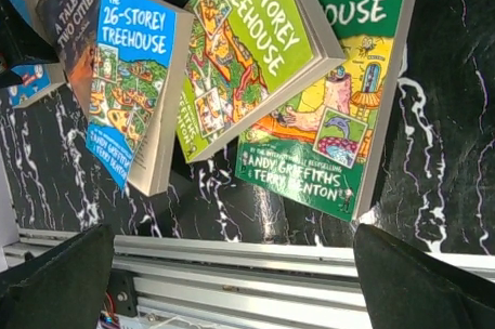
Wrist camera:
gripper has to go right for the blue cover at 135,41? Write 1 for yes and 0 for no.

0

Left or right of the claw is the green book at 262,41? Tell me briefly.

My answer: right.

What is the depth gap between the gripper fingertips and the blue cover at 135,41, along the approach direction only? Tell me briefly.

Something like 30.1cm.

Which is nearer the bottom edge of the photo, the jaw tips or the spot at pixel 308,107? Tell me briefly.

The jaw tips are nearer the bottom of the photo than the spot at pixel 308,107.

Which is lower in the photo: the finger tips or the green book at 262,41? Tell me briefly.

In the photo, the finger tips appear lower than the green book at 262,41.

